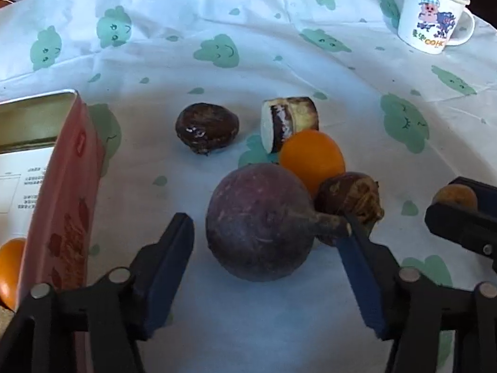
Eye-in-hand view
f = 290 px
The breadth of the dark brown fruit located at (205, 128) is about 4 centimetres.
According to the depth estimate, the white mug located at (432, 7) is 29 centimetres from the camera.
